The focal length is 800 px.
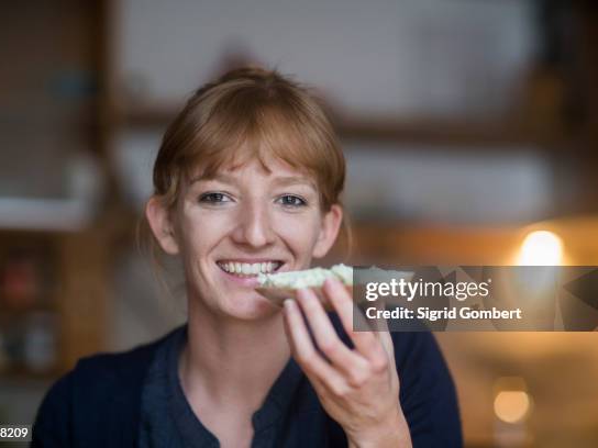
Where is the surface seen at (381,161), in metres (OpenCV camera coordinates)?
(0.31, -0.23, 3.02)

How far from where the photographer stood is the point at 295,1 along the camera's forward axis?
299cm

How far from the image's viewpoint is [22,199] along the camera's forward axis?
280cm

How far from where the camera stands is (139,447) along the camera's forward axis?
1.02 m

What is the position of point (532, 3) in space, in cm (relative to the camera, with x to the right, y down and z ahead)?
(90, -85, 312)

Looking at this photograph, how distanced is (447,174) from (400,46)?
1.69 ft

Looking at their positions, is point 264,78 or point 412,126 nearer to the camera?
point 264,78

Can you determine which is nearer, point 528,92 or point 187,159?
point 187,159

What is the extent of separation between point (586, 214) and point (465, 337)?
598mm

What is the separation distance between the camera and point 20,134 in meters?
2.83

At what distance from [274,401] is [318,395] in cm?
13

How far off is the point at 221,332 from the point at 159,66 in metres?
1.95

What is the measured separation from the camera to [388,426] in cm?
84

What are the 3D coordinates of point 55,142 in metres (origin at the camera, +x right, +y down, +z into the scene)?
(-0.86, -0.29, 2.83)

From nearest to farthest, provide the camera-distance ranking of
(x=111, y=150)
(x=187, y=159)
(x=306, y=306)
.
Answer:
(x=306, y=306) → (x=187, y=159) → (x=111, y=150)

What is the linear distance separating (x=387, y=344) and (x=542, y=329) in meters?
0.18

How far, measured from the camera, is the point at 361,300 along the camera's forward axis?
0.81 m

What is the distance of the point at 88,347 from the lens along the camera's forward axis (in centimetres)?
265

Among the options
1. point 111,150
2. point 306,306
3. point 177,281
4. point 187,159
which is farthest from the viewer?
point 111,150

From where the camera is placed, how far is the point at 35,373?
2671mm

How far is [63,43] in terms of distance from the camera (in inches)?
112

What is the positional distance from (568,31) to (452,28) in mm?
426

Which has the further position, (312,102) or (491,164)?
(491,164)
